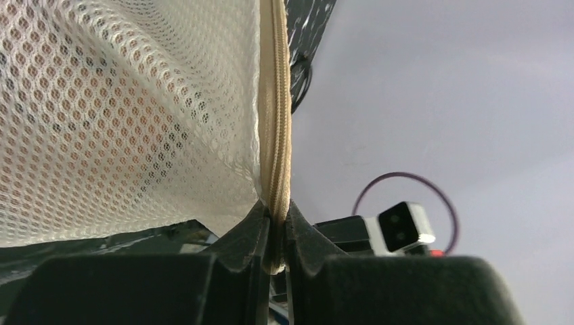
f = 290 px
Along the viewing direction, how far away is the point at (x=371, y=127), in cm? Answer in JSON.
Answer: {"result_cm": 75.1}
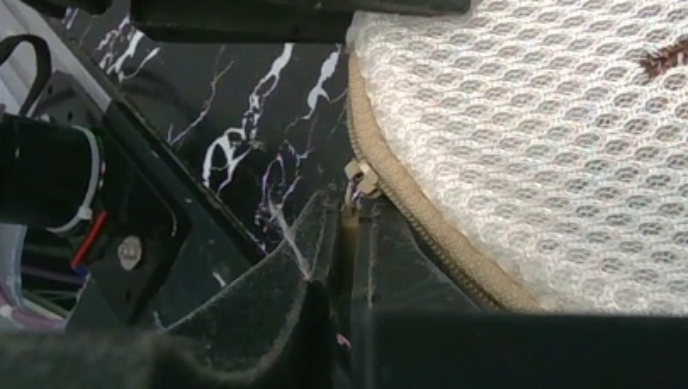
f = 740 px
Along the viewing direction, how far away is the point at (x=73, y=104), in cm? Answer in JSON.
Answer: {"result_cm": 49.4}
